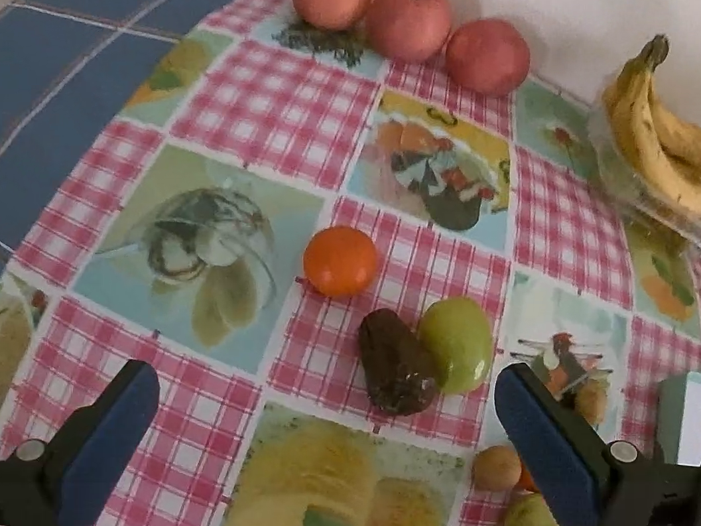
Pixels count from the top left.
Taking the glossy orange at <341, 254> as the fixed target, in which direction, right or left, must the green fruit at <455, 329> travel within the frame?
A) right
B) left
B
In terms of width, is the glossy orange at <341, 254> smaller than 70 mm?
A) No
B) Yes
B
